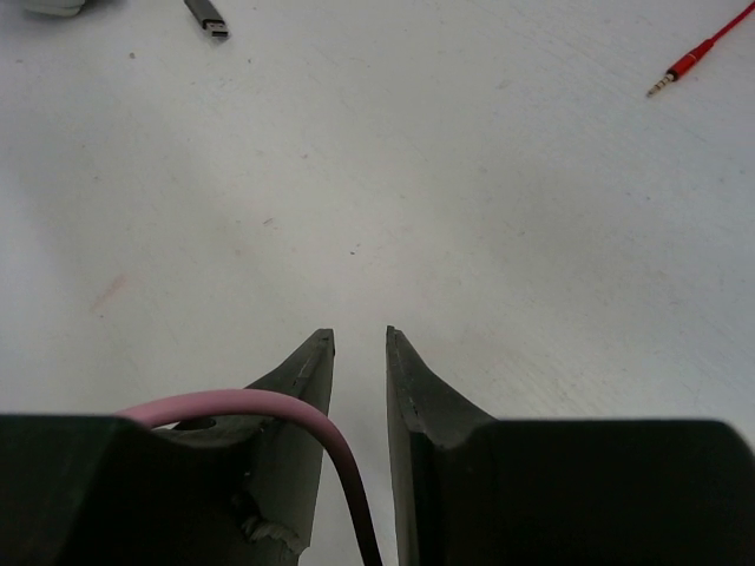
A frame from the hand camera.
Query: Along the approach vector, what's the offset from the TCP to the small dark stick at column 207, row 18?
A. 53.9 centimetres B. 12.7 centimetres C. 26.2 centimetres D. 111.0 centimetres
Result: C.
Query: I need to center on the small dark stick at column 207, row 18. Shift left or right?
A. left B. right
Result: A.
